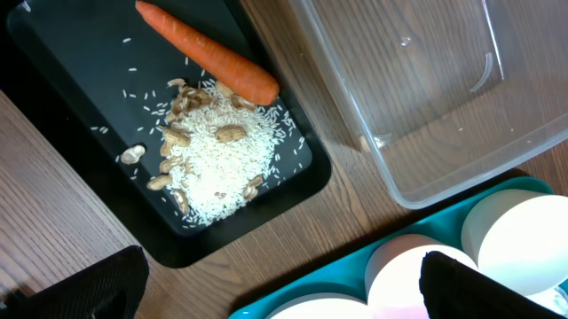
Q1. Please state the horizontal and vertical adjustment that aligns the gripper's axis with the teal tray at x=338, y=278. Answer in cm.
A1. 6.3 cm to the right, then 19.9 cm down

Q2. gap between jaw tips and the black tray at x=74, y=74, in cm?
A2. 26.4 cm

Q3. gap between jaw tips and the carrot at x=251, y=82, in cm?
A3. 17.5 cm

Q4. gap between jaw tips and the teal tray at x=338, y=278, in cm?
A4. 26.9 cm

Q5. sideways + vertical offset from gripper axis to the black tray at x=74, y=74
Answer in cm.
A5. 18.4 cm to the left, then 3.0 cm up

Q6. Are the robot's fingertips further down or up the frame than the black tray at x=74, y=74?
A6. down

